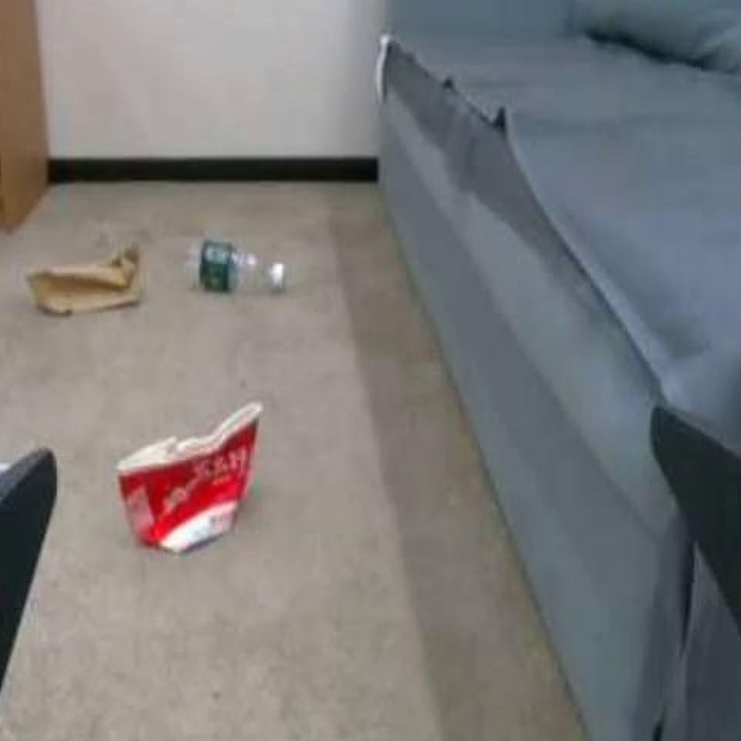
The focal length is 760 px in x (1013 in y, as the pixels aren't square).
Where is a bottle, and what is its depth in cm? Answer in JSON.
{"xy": [221, 269], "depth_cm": 130.4}
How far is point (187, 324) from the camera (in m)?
1.216
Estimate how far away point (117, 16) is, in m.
1.755
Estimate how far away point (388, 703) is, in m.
0.619
